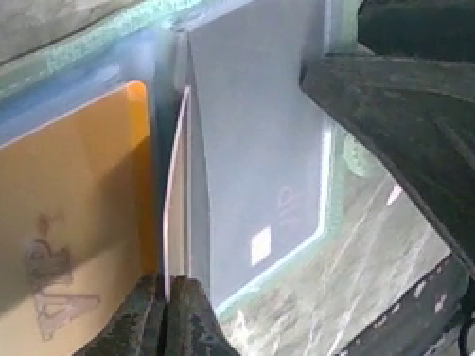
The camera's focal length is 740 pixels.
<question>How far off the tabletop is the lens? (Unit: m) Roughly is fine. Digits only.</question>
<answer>0.11</answer>
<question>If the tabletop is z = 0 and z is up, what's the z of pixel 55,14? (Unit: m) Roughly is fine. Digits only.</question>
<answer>0.00</answer>
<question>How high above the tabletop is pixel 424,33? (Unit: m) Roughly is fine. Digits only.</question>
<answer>0.02</answer>
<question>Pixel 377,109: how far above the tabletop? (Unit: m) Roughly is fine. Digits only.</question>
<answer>0.03</answer>
